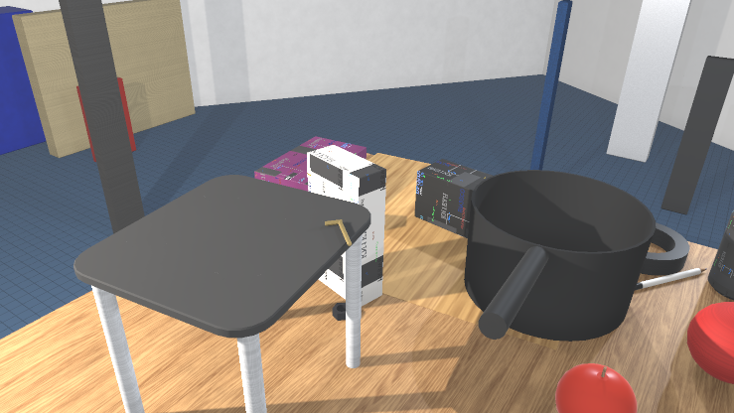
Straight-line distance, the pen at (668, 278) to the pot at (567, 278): 22.4 centimetres.
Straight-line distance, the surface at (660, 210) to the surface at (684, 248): 160.4 centimetres.
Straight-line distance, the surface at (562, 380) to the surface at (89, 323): 49.9 centimetres.
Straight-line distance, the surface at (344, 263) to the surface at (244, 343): 27.6 centimetres.
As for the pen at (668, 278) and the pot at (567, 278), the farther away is the pen.
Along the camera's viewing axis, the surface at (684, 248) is 72.3 centimetres out.
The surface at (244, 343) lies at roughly 36.1 centimetres from the camera.
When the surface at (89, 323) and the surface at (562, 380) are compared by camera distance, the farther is the surface at (89, 323).
